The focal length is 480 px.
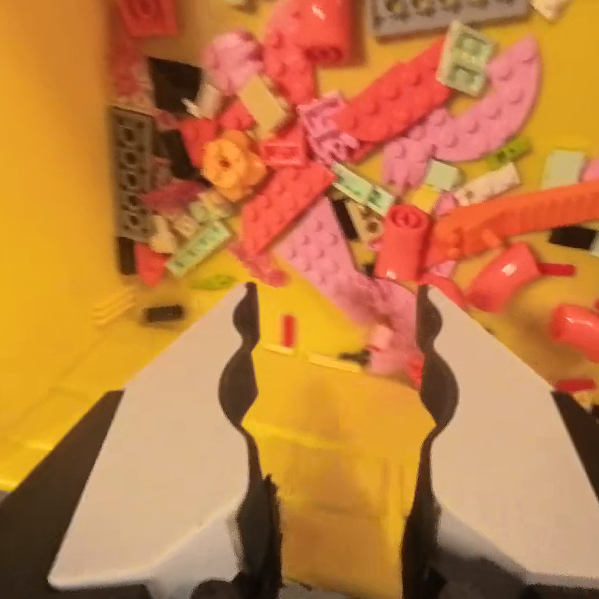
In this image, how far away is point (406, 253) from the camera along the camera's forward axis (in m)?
0.177

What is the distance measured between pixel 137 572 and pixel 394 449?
0.130 meters

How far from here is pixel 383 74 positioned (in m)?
0.162

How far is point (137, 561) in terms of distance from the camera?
0.206 feet

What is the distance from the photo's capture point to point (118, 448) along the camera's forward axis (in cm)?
8.2

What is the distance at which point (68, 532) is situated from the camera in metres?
0.068

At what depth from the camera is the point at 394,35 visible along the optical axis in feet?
0.524

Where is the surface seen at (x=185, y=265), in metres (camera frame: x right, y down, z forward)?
(-0.046, -0.013, 0.210)

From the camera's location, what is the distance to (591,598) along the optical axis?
0.054 meters

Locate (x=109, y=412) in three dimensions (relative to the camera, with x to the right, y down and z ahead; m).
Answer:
(-0.034, 0.021, 0.090)

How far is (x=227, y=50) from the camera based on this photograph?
17.0 cm

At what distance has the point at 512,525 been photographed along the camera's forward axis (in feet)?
0.208

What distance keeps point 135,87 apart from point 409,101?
3.82 inches

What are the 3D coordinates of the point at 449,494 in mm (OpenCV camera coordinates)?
(23, 30, 69)
